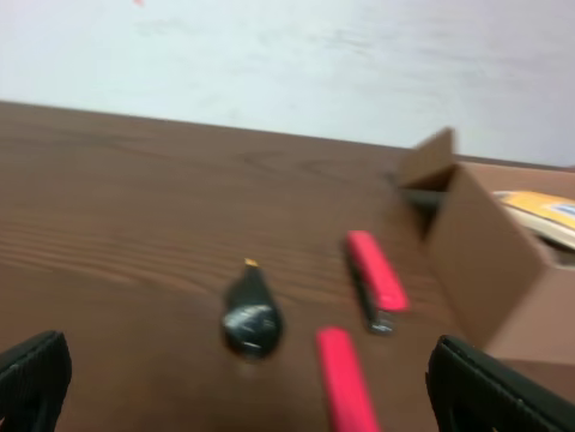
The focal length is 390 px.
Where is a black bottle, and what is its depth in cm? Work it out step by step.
Pixel: (253, 317)
Opposite edges: (234, 284), (265, 355)
Size in the image = √((265 − 234)² + (355 − 284)²) = 77 px
Real size ≈ 6.0 cm
Distance = focal length × real size / size in the image = 390 × 6.0 / 77 = 30.4 cm
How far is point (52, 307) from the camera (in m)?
0.300
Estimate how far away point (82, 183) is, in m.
0.448
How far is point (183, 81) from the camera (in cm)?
58.2
